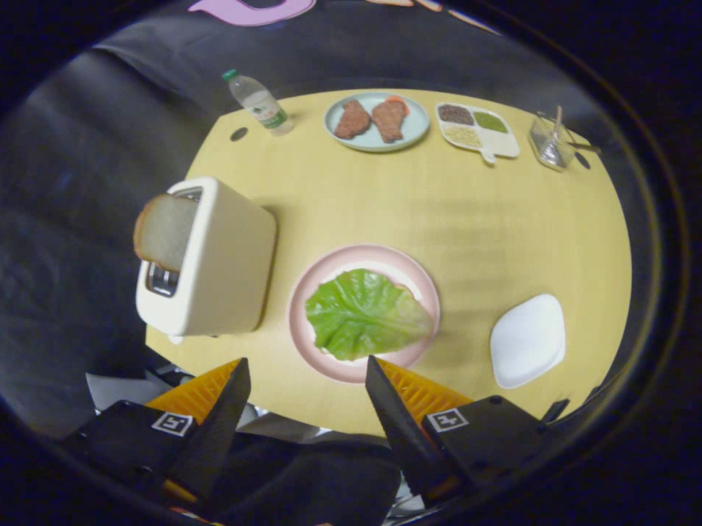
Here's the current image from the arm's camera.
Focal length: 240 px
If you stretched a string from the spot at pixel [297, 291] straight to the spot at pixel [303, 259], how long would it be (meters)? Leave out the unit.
0.06

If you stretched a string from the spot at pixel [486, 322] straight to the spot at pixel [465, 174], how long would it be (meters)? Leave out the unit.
0.27

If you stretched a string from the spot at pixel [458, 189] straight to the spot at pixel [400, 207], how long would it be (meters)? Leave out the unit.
0.11

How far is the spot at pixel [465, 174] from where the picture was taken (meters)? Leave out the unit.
0.35

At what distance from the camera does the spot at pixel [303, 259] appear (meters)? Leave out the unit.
0.36

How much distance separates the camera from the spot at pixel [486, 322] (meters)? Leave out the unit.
0.29

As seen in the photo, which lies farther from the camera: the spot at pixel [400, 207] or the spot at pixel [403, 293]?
spot at pixel [400, 207]

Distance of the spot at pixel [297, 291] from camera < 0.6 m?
yep

